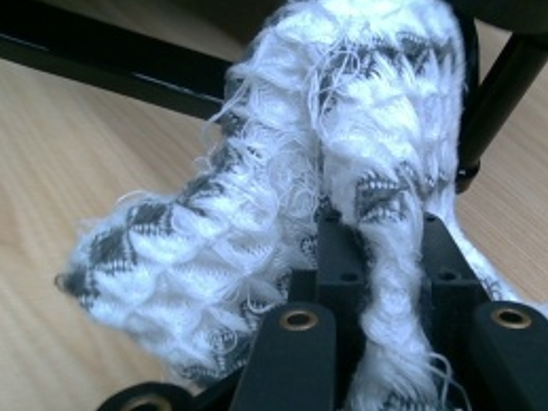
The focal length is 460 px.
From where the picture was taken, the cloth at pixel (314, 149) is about 0.094 m away.
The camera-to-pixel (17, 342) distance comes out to 0.148 m.
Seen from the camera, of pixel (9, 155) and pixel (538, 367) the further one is pixel (9, 155).
